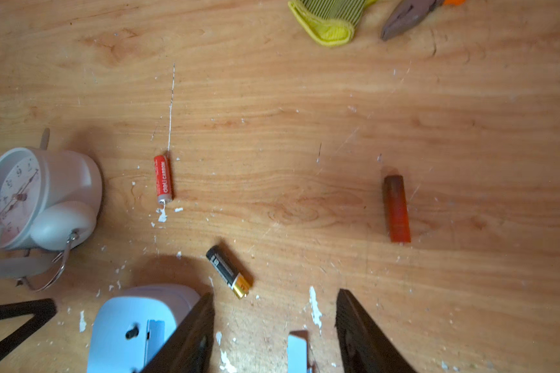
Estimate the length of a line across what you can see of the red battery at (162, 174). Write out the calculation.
Physical size ≈ 4.9 cm
Endpoints: (161, 155), (165, 202)
Size in the image = sqrt((165 - 161)^2 + (202 - 155)^2) = 47 px
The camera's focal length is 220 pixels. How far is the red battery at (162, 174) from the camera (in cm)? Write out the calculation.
Distance = focal length * physical size / size in the image = 220 * 4.9 / 47 = 22.9 cm
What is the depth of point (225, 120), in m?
0.235
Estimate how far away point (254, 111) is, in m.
0.227
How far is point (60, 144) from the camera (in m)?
0.300
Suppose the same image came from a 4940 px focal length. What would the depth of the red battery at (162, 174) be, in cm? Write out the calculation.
Distance = focal length * physical size / size in the image = 4940 * 4.9 / 47 = 515.0 cm
